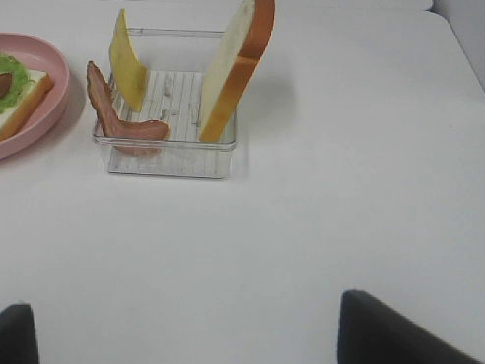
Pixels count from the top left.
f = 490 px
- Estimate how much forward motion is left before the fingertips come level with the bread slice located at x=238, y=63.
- ~34.5 centimeters.
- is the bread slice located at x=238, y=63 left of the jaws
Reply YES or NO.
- NO.
